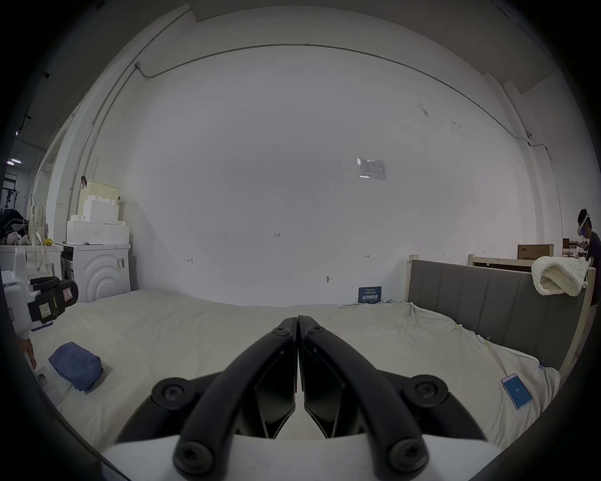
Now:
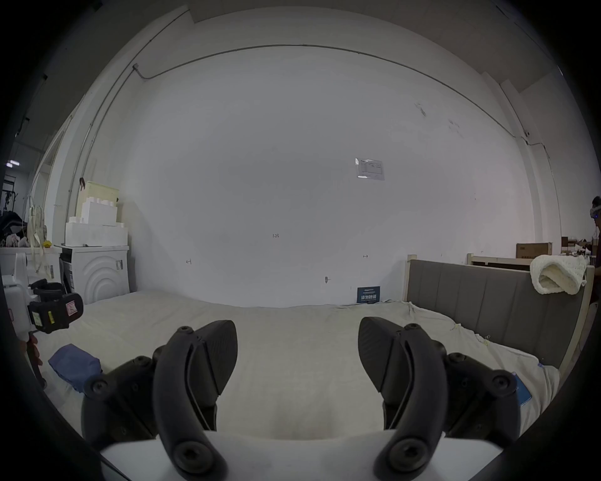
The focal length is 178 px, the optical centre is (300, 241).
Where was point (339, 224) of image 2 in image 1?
[341, 224]
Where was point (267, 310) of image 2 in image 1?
[268, 309]
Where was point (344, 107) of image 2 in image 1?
[346, 107]
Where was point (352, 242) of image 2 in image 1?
[353, 242]
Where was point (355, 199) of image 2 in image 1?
[357, 198]
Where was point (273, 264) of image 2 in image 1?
[274, 264]
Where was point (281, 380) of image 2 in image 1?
hidden
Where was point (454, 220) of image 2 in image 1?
[456, 221]
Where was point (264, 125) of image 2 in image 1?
[266, 124]
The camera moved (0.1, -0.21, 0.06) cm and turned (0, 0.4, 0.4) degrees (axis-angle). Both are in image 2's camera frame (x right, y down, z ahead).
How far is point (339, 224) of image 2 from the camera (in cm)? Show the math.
Same point in image 1: (341, 224)
Lens distortion: small
Corrected for the turn = (341, 224) rotated by (0, -0.4, -0.4) degrees = (340, 224)
Parallax in x = 340 − 339 = 1 px, too small to triangulate
Depth ≈ 116.6 cm
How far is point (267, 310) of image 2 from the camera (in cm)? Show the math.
Same point in image 1: (268, 309)
Lens distortion: small
Corrected for the turn = (268, 309) rotated by (0, -0.4, -0.4) degrees = (267, 309)
Parallax in y = 309 − 310 = -1 px, too small to triangulate
Depth ≈ 100.3 cm
